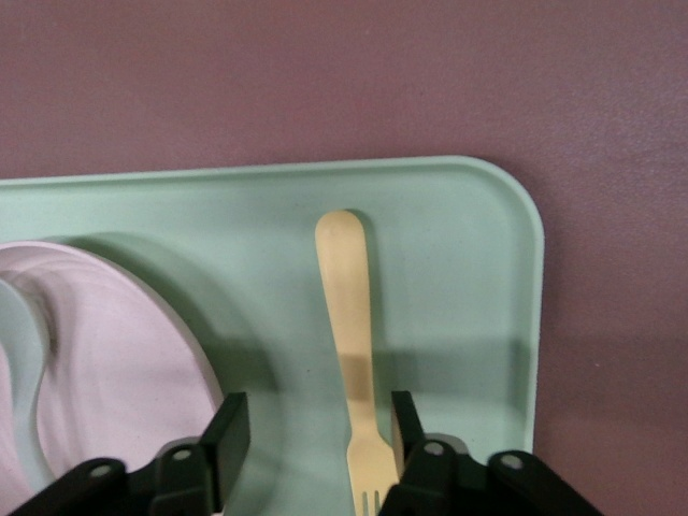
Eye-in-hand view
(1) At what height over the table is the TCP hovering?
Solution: ~4.0 centimeters
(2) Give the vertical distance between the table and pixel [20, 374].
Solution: ~2.2 centimeters
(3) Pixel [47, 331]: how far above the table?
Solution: ~1.6 centimeters
